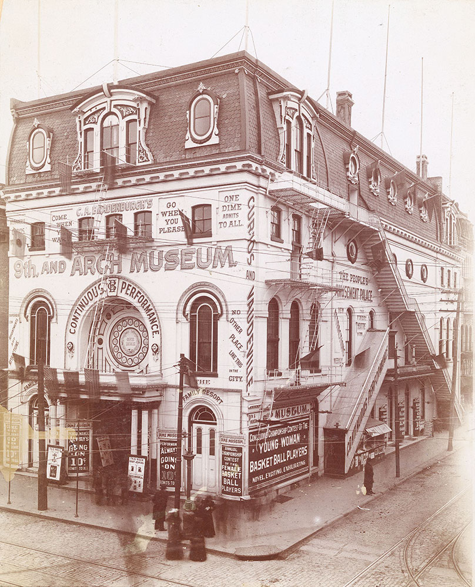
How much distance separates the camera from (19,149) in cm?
2159

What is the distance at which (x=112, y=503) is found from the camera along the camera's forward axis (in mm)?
19109

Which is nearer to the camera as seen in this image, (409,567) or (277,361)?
(409,567)

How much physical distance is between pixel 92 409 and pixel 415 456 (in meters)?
14.3

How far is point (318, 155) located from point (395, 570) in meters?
14.7

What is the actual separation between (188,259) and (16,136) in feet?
26.3

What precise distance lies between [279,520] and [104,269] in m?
10.0

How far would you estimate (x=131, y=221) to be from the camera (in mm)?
20562

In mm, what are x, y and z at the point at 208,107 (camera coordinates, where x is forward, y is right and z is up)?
(19594, -930, 6091)

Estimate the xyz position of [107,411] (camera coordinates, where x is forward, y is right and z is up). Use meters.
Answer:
(20.58, -4.44, -4.06)

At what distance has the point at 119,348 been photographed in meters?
21.1

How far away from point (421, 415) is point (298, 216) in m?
13.2

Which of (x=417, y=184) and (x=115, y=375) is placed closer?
(x=115, y=375)

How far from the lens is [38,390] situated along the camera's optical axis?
19.2m

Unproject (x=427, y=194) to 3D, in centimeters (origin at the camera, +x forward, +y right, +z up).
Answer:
(2942, 929, 485)

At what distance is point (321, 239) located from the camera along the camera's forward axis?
23422 millimetres

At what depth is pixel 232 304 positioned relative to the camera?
63.3 ft

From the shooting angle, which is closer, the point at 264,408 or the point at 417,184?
the point at 264,408

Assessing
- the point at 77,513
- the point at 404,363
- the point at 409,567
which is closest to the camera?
the point at 409,567

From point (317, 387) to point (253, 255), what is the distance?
18.6ft

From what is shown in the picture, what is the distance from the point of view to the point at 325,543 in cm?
1684

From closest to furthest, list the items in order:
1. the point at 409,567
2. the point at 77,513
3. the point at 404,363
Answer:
the point at 409,567
the point at 77,513
the point at 404,363

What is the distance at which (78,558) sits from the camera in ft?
50.2
